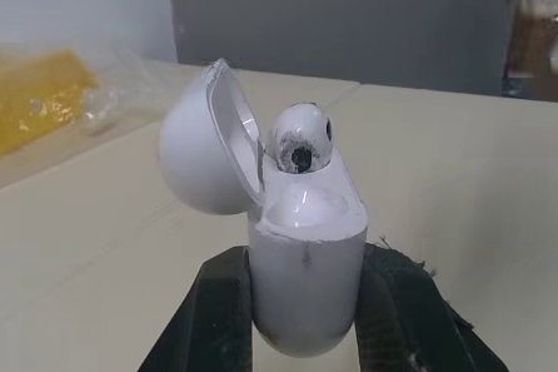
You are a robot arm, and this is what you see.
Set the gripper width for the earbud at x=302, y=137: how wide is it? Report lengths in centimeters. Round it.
1
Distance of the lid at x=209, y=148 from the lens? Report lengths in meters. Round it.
0.07
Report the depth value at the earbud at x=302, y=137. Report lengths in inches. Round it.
3
